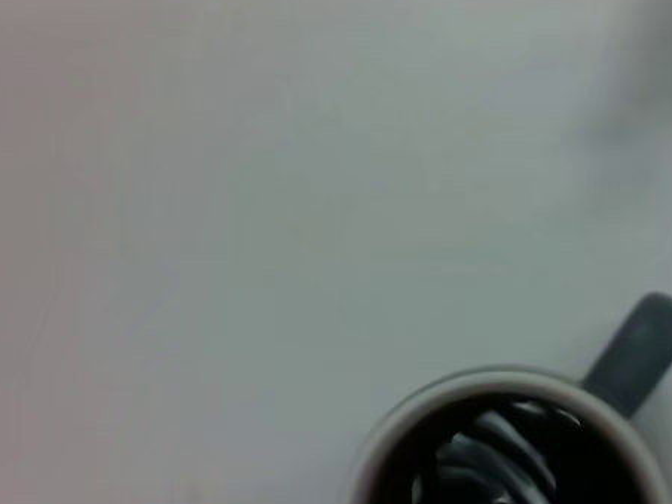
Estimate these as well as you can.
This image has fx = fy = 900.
The camera depth at the spot at (161, 140) is 354 mm.
The spot at (590, 320) is at a depth of 302 mm.
The direct distance between the spot at (177, 364) and the spot at (43, 290) works out to 63 mm.
Relative to the camera, the spot at (177, 364) sits at a depth of 332 mm.
The distance between the camera and the spot at (43, 290) comes out to 351 mm.
The distance from the spot at (161, 140) to the spot at (590, 320) is 175 mm.
The spot at (601, 315) lies at a distance from the spot at (109, 452) of about 180 mm.
The range from the camera to the spot at (586, 314) is 303 mm.
